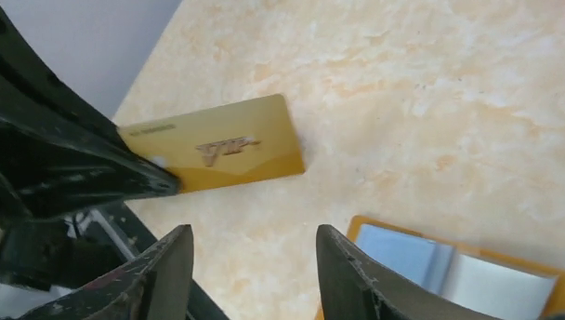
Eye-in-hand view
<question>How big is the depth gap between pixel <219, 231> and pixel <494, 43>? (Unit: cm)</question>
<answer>~10.0 centimeters</answer>
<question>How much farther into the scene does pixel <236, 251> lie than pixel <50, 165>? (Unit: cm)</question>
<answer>~20.2 centimeters</answer>
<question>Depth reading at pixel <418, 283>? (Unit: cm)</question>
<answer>~27.1 centimeters</answer>
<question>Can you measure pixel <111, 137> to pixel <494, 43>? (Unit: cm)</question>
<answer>~29.3 centimeters</answer>
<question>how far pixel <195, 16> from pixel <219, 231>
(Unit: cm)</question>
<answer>~40.7 centimeters</answer>
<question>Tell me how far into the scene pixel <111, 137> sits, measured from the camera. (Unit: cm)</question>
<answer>~20.1 centimeters</answer>
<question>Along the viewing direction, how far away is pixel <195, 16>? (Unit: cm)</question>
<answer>~67.1 centimeters</answer>
